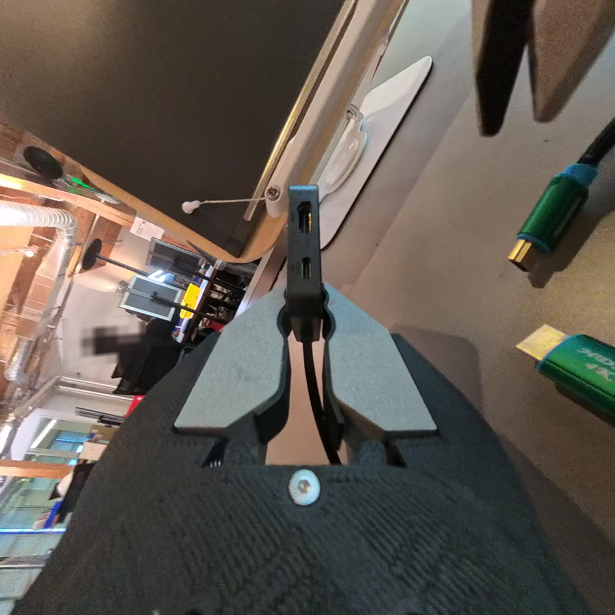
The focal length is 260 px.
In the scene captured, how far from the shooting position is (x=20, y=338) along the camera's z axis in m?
4.33

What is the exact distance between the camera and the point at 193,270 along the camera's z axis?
1.71 meters

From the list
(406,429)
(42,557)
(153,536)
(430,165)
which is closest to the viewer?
(153,536)

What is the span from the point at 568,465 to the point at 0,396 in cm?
751.8

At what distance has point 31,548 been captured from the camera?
4.21 m

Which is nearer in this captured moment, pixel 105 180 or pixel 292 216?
pixel 292 216

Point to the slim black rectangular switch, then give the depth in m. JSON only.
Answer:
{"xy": [303, 246], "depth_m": 0.099}

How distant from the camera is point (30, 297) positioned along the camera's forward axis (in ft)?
13.81

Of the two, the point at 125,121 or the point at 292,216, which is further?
the point at 125,121

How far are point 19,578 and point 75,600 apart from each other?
24.361ft

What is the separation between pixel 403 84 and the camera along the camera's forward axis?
0.29 meters

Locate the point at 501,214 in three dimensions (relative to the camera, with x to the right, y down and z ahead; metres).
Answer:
(0.104, -0.050, 0.138)

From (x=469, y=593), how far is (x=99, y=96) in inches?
15.63

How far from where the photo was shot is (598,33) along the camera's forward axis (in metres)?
0.07

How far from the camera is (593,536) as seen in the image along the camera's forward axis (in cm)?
7.6

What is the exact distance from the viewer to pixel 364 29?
0.18 metres

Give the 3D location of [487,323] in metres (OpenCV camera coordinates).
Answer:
(0.086, 0.008, 0.123)

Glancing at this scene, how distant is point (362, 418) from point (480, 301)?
102mm
